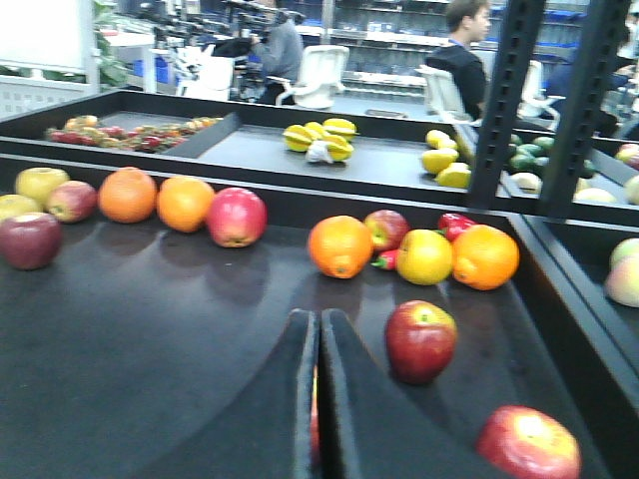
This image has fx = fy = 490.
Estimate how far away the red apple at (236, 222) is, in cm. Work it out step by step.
Actual span ≈ 9.7 cm
Edges: (236, 187), (236, 246)
Span in the image = 246 - 187 = 59 px
Depth = focal length * actual span / span in the image = 490 * 9.7 / 59 = 80.6 cm
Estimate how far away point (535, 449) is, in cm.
36.8
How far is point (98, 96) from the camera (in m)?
1.613
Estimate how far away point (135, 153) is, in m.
1.040
